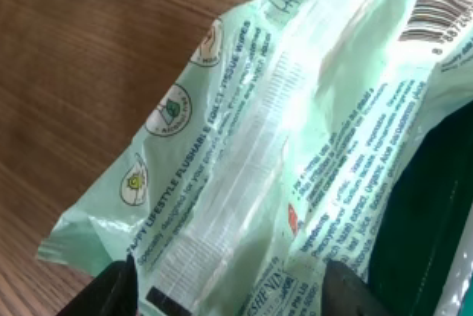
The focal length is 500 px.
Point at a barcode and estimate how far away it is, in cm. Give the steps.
Pixel: (449, 3)
Edge pixels: (414, 4), (464, 26)
Span in pixels = √((464 − 414)² + (26 − 4)²) = 55 px
Actual span ≈ 1.1 cm
Depth = focal length × actual span ÷ span in pixels = 500 × 1.1 ÷ 55 = 10.0 cm
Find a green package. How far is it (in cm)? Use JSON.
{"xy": [238, 197], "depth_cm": 10.5}
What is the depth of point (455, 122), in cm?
12.5
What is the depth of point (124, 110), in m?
0.19
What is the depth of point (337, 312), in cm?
7.9
